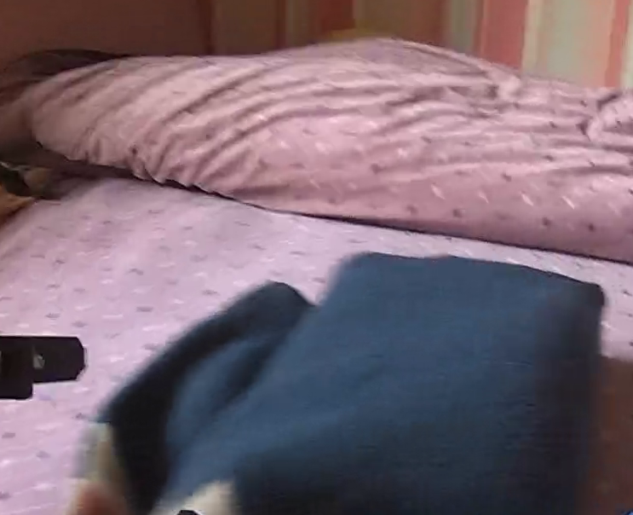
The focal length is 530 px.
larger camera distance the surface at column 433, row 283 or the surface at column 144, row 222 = surface at column 144, row 222
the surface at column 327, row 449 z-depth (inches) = 8.7
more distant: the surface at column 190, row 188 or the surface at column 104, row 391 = surface at column 190, row 188
